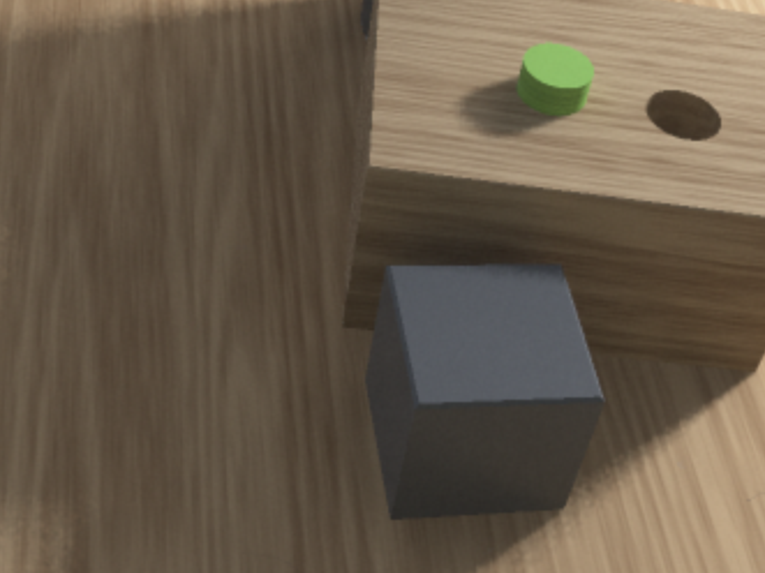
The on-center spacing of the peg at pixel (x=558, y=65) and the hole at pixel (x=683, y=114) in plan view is 3.6 cm.
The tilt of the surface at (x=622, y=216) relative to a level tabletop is 90°.
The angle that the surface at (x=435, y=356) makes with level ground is 0°.
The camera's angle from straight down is 45°.
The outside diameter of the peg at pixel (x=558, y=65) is 1.9 cm.
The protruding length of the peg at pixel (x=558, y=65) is 0.9 cm.
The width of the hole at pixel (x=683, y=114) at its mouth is 2.1 cm.
